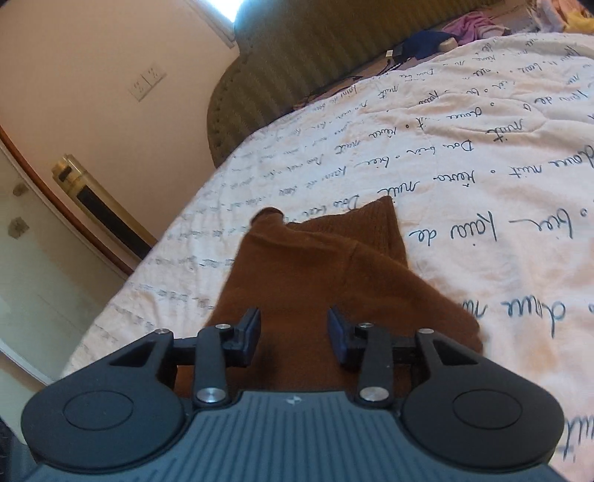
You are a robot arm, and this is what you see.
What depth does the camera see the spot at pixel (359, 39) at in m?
0.945 metres.
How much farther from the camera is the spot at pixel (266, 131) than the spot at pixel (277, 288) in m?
0.511 metres.
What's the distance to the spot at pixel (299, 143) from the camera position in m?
0.522 metres.
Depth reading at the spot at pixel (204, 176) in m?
1.148 metres.
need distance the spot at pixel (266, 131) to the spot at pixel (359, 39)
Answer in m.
0.757 metres.
